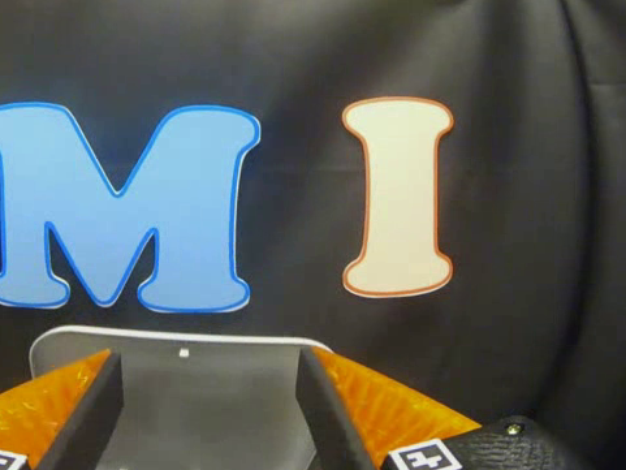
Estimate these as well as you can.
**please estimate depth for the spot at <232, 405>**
Somewhere near 23.1 centimeters.

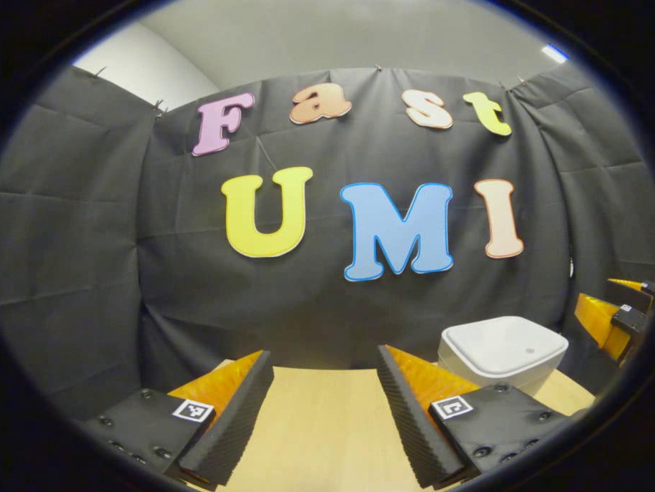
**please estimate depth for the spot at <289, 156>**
Somewhere near 74.4 centimeters.

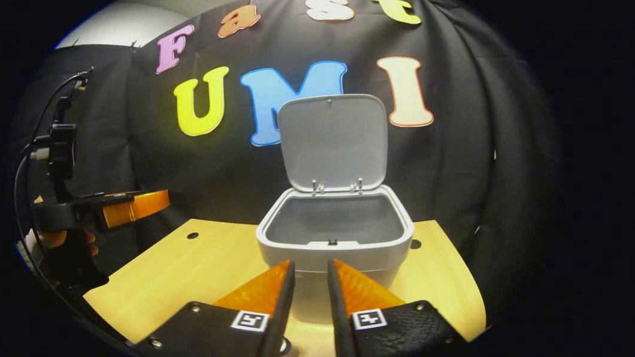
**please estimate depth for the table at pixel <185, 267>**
Somewhere near 42.3 centimeters.

